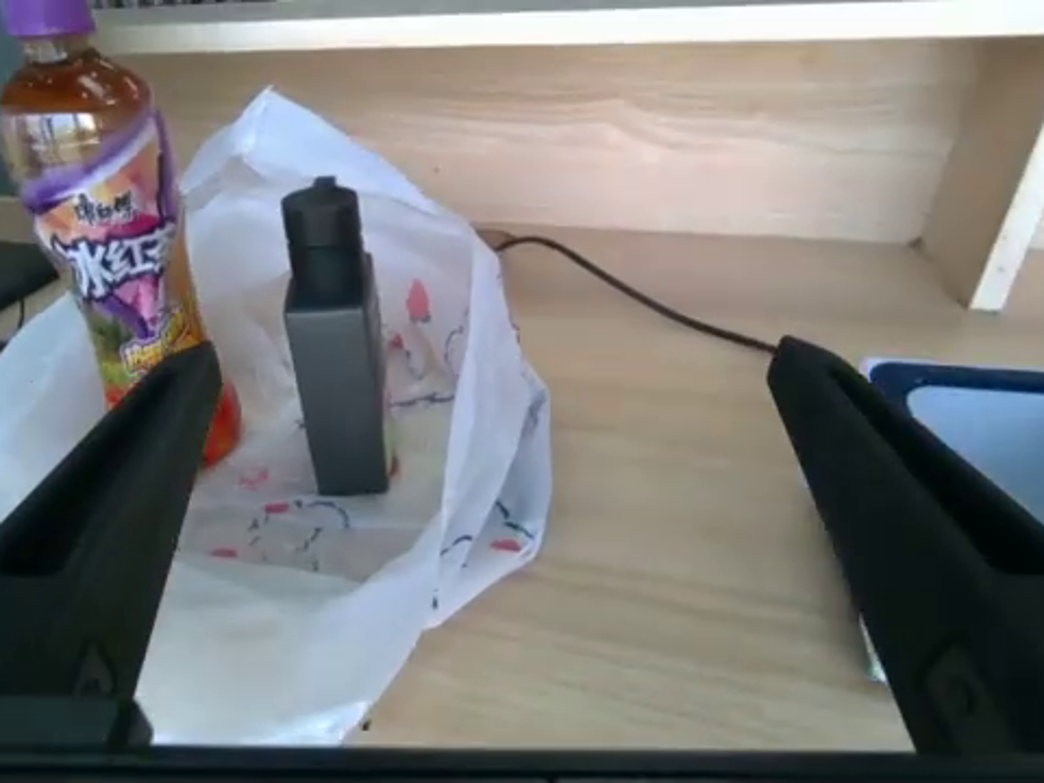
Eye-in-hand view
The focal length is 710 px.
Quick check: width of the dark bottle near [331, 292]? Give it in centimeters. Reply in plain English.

Looks like 3.3 centimetres.

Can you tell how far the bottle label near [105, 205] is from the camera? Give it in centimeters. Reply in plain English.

That's 25.6 centimetres.

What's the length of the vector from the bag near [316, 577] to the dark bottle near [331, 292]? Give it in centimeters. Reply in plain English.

Around 11.3 centimetres, point to point.

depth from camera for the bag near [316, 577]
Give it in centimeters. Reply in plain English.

It's about 28.5 centimetres away.

